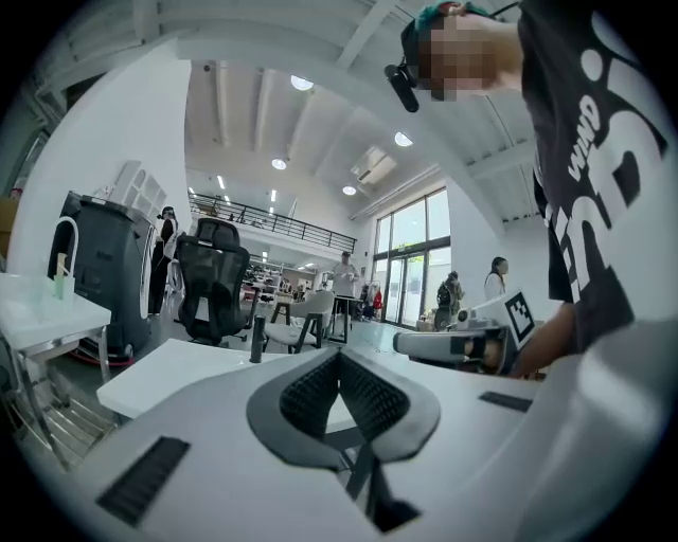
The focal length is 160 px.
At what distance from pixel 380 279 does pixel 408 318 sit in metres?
1.892

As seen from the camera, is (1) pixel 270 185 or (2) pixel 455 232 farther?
(1) pixel 270 185

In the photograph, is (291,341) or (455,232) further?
(455,232)

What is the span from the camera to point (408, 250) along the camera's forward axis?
5.032 m

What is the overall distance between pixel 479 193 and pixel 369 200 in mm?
5434

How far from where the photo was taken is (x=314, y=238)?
639.9 cm

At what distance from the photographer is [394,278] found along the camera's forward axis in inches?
216.52

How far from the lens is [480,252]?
277.0cm

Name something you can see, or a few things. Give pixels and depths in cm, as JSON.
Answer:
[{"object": "faucet", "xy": [256, 340], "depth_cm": 50.3}]

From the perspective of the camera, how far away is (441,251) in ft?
13.403

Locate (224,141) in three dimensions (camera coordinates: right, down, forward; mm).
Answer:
(-4346, -4921, 4280)

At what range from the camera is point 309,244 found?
6.186m

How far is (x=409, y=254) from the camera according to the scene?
5003 mm

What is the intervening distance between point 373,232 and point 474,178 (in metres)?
5.178

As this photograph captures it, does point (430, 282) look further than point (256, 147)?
No

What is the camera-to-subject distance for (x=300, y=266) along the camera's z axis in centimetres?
685.0

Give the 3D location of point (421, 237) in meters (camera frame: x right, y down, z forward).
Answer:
(2.625, -1.050, 4.709)

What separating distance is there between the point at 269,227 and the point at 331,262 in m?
2.954
